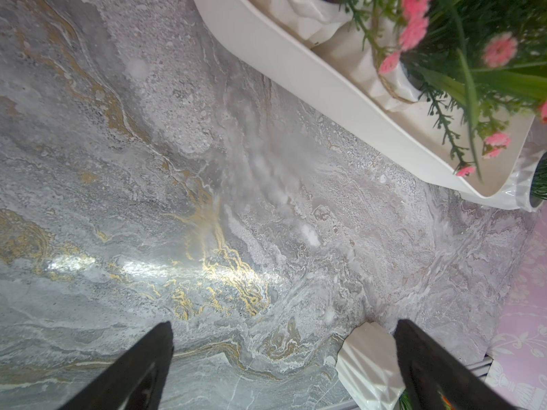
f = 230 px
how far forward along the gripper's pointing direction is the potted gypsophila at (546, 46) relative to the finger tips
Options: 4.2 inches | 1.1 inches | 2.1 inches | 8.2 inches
2.1 inches
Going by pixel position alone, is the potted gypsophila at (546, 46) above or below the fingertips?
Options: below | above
above
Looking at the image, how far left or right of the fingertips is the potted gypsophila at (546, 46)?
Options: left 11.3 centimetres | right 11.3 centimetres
right 11.3 centimetres
